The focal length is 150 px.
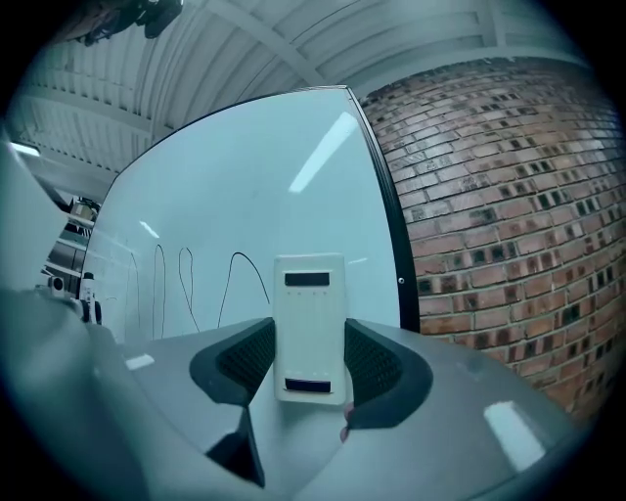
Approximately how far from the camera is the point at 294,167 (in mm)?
182

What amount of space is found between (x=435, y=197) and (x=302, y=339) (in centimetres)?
60.5

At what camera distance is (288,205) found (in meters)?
0.16

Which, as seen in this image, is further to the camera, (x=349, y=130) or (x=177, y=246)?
(x=349, y=130)

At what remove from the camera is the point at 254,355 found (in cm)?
6.8

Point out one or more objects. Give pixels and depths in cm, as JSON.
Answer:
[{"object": "eraser", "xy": [311, 328], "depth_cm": 9.1}]

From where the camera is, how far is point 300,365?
8.4cm

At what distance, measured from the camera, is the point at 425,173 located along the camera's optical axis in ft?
1.50

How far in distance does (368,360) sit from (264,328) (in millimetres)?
62

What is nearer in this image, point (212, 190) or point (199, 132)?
point (212, 190)

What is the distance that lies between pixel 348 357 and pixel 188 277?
0.19 meters

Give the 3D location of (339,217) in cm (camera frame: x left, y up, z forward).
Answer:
(-2.8, 3.3, 15.3)

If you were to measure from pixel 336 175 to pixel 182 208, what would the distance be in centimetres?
23.6

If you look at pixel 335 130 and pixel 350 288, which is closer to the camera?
pixel 350 288

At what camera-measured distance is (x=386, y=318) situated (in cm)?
11.9

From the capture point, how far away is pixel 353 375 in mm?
73

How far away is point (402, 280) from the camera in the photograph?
0.13m

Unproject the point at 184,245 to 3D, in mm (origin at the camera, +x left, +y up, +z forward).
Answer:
(173, 4, 160)
